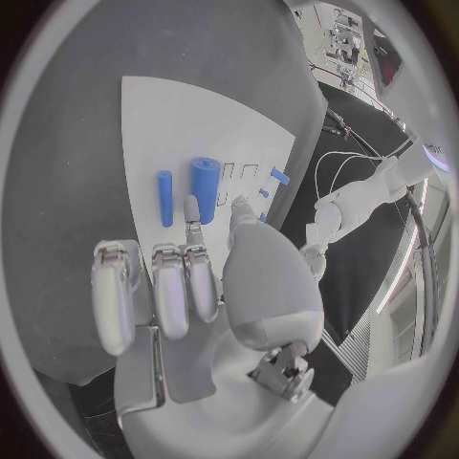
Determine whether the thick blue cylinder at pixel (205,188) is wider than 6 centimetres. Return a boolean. False
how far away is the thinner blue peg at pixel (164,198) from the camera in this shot 12.0 centimetres.
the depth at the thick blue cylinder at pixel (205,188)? 13.2 centimetres.
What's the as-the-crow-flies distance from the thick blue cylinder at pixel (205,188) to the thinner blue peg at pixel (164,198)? 4.2 centimetres.
